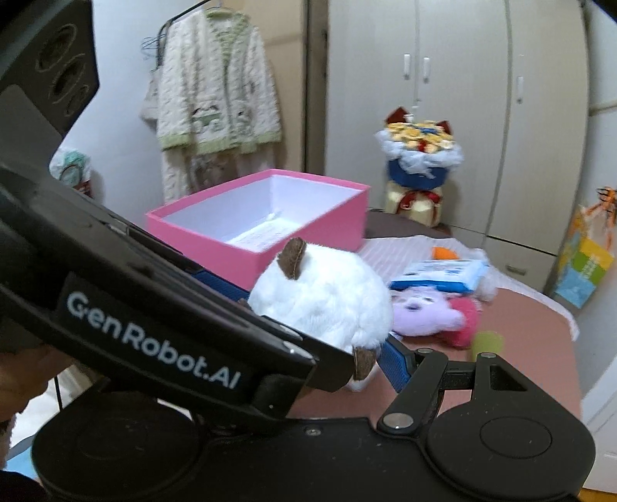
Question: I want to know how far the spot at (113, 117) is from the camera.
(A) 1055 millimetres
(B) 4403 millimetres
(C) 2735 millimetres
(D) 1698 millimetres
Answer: A

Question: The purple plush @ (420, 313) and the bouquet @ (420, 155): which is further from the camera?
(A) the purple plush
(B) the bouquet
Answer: B

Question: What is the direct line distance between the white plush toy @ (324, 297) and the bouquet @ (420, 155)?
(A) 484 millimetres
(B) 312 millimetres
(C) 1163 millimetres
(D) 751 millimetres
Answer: D

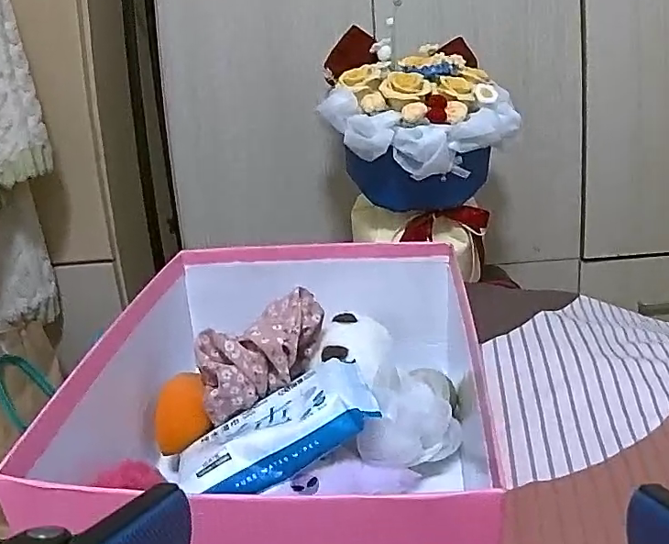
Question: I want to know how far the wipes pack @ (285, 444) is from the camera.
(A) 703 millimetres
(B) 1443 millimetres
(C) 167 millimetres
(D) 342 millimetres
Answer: D

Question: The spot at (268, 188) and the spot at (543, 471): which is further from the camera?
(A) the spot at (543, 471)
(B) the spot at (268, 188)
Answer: B

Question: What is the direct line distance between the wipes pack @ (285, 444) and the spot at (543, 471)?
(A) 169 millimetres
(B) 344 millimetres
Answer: A

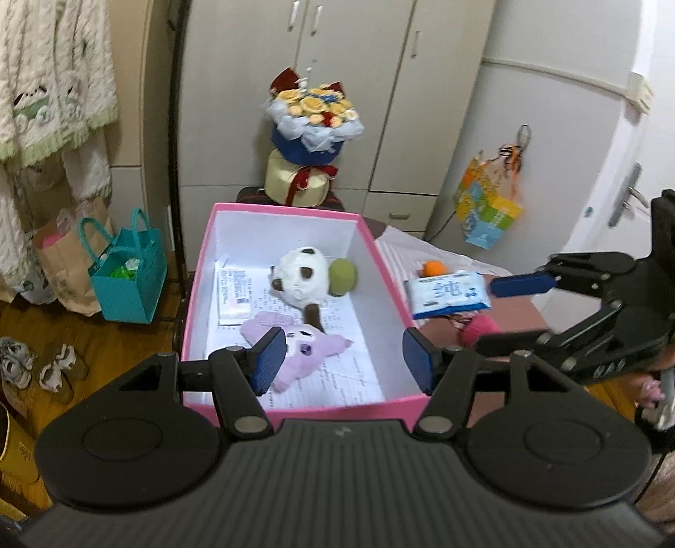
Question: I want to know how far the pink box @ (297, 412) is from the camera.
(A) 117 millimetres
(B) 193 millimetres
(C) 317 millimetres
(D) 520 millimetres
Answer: B

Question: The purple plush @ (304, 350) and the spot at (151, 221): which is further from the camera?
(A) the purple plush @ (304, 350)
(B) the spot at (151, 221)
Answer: B

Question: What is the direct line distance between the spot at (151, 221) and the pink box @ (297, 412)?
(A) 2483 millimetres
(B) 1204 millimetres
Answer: B

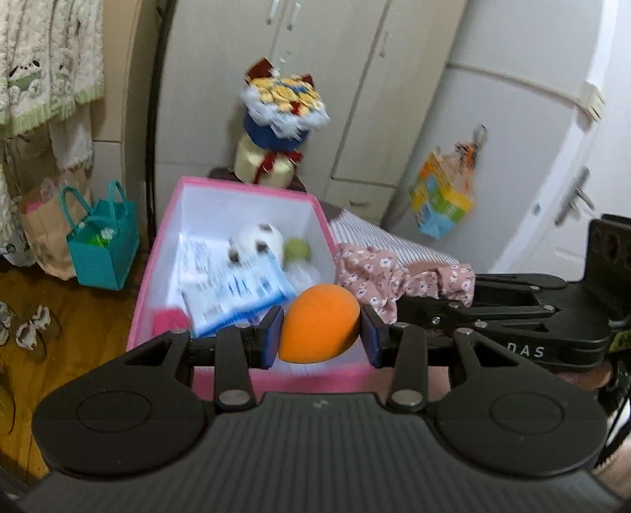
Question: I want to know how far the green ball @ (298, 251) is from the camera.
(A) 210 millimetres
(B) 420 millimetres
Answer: B

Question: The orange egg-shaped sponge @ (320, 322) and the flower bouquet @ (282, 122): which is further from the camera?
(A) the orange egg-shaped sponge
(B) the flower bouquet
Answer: B

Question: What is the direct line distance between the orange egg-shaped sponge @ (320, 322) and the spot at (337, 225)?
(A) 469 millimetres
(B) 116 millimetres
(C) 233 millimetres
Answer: A

